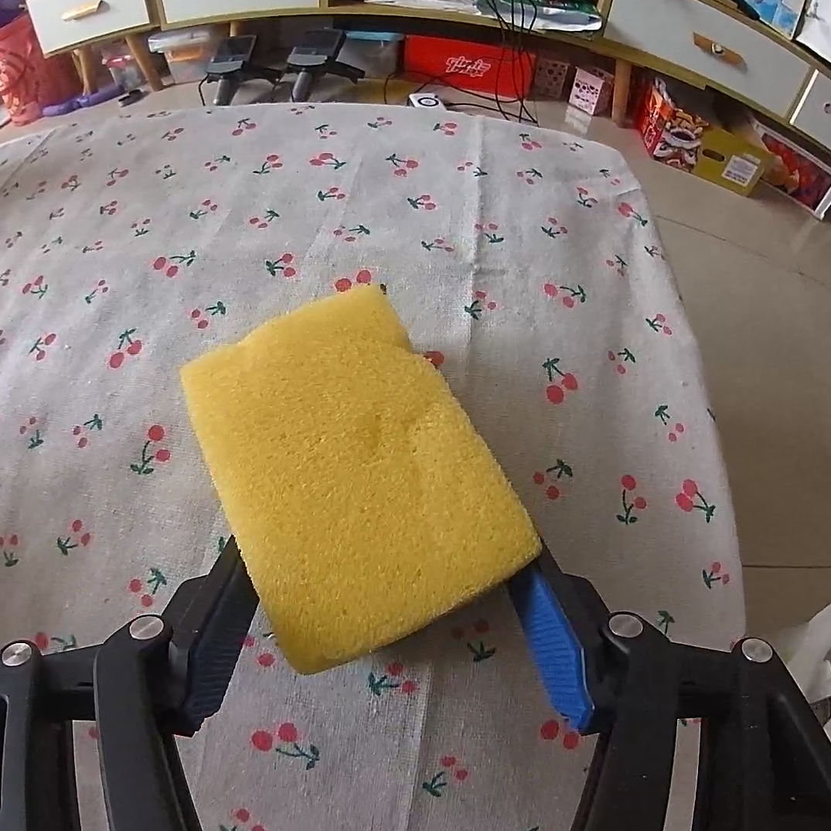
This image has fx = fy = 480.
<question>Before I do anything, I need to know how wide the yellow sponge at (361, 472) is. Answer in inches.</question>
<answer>around 2.4 inches</answer>
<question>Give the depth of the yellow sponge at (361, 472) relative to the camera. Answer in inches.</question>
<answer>around 4.1 inches</answer>
